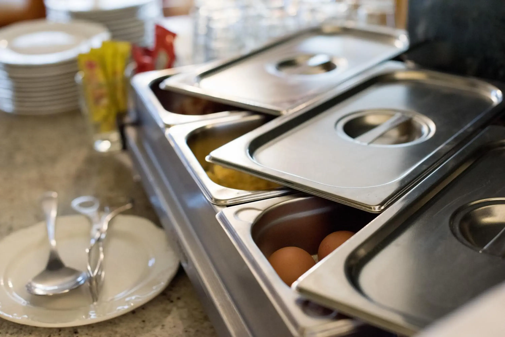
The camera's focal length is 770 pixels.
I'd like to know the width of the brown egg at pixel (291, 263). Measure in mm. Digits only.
46
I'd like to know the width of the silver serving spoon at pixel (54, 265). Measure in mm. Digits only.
71
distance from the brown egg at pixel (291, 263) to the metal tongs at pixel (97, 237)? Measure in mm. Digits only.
292
